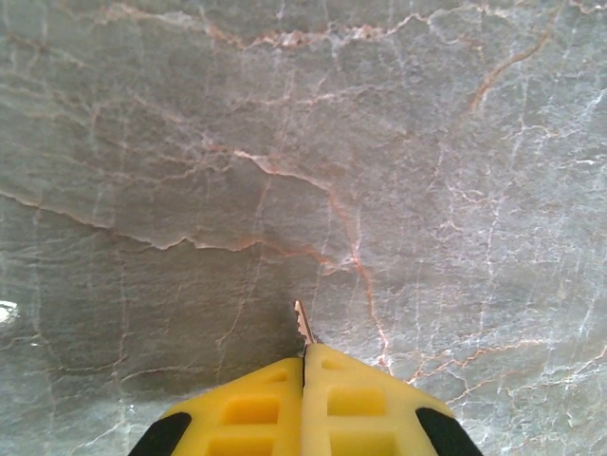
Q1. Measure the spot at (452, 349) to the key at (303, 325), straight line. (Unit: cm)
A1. 5.8

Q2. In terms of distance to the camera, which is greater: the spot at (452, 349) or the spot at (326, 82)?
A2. spot at (452, 349)

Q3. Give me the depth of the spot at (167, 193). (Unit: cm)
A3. 7.6

